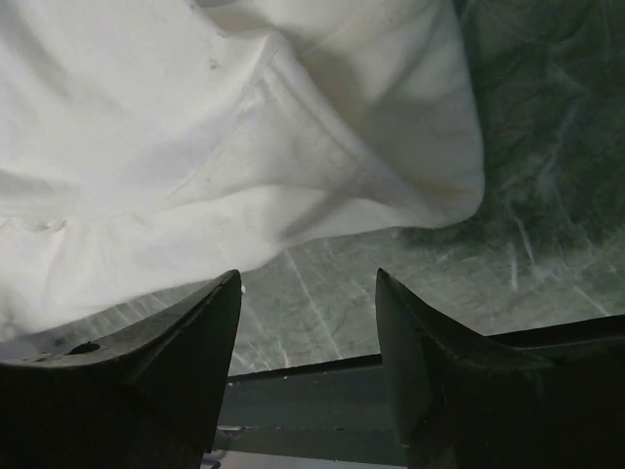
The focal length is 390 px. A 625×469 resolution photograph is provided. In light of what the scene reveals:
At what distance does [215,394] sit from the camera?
114 millimetres

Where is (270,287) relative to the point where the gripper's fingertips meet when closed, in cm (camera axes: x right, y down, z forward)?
(-2.2, 1.2, 6.4)

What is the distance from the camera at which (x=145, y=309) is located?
30.0cm

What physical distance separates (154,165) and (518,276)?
165 mm

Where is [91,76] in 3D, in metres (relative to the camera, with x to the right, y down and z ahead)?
(-0.097, -0.066, 0.160)

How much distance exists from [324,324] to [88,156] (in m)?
0.15

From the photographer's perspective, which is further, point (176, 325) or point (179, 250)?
point (179, 250)

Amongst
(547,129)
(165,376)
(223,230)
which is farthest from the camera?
(223,230)

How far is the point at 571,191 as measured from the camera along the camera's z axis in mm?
116

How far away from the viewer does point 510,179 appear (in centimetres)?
12.1

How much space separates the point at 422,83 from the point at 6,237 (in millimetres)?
356

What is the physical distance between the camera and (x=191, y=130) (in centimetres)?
15.9

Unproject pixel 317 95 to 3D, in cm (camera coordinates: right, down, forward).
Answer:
(-0.1, -4.3, 12.0)

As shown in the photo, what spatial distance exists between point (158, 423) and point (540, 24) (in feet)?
0.41

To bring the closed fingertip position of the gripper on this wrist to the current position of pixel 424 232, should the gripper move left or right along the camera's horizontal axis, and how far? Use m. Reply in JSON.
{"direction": "right", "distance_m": 0.045}

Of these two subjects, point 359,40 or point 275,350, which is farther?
point 275,350

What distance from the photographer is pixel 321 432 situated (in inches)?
12.63

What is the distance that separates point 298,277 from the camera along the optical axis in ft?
0.65

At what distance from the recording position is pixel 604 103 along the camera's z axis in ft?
0.32

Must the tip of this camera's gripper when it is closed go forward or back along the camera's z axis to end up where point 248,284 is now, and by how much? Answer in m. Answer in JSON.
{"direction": "forward", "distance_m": 0.070}

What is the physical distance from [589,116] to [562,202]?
0.092 ft

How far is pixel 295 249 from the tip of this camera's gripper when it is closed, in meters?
0.04

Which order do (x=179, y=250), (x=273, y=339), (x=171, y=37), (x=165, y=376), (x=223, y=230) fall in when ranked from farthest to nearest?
(x=273, y=339), (x=179, y=250), (x=223, y=230), (x=171, y=37), (x=165, y=376)

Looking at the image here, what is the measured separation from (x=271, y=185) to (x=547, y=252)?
4.07 inches

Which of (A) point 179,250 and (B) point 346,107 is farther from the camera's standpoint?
(A) point 179,250

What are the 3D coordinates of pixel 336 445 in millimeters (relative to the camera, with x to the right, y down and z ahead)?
(14, 184, 330)

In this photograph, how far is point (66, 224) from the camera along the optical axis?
255mm
